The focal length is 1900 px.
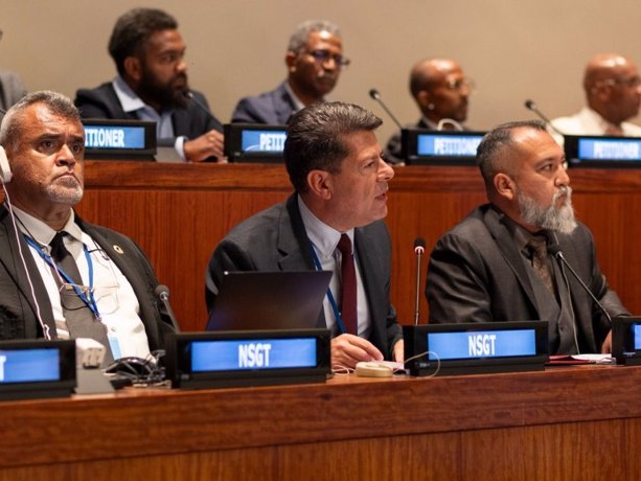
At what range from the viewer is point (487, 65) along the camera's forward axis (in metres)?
10.2

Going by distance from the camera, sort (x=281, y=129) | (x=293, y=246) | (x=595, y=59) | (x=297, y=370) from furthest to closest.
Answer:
(x=595, y=59), (x=281, y=129), (x=293, y=246), (x=297, y=370)

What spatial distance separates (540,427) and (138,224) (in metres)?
2.28

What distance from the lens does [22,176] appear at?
4532 millimetres

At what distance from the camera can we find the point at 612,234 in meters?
6.62

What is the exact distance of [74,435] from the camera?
9.98ft

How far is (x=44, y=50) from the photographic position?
8.69 m

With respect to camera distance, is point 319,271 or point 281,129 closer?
point 319,271

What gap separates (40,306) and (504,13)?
6378mm

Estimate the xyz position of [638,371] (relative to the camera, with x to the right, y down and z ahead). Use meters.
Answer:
(0.64, 0.27, 3.84)

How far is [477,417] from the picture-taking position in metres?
3.59

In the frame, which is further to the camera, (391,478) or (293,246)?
(293,246)

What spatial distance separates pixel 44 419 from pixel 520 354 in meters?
1.11

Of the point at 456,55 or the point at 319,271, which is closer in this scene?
the point at 319,271

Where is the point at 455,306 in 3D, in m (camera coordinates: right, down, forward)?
(0.36, 0.18, 5.01)

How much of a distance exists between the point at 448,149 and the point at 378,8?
133 inches

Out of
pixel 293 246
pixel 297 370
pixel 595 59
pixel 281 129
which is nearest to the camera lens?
pixel 297 370

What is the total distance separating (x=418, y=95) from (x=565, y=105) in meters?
1.54

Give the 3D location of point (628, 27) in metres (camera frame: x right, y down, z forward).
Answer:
(1.73, -1.20, 10.68)

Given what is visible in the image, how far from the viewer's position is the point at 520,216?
17.5 ft

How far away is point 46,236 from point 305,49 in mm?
3967

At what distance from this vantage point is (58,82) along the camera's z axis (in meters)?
8.74

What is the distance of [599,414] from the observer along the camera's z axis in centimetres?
378
